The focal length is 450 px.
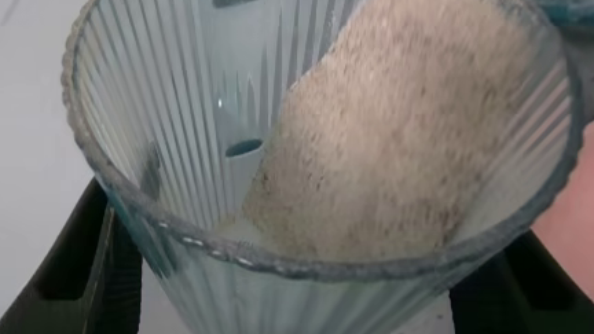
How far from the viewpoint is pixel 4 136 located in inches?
16.03

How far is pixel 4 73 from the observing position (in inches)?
14.09

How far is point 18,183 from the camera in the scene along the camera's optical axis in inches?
18.09

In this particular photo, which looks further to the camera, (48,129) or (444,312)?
(48,129)

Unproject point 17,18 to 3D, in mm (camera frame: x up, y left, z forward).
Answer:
(116, 217, 326)

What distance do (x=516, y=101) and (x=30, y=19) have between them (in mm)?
359

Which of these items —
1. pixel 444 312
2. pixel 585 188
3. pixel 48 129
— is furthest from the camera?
pixel 48 129

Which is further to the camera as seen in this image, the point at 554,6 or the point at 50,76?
the point at 50,76

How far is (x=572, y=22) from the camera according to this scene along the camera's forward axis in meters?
0.268

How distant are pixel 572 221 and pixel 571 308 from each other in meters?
0.145

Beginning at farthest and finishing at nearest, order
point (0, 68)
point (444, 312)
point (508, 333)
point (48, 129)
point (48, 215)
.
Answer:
point (48, 215) → point (48, 129) → point (0, 68) → point (444, 312) → point (508, 333)

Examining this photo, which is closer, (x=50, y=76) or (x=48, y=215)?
(x=50, y=76)

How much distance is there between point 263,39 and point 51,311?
0.093 m

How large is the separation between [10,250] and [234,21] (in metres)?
0.584

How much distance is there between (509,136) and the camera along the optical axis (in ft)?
0.323

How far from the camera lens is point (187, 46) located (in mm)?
117

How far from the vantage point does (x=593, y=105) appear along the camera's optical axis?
24.8 cm

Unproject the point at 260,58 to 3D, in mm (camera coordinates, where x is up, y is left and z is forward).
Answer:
(33, 11, 135)

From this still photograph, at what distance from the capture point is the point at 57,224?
53.7 cm

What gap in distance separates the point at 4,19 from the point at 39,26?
0.080 ft

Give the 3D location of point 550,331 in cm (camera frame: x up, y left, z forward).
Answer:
(-2.7, -4.2, 7.7)

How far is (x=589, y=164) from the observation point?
0.630 ft
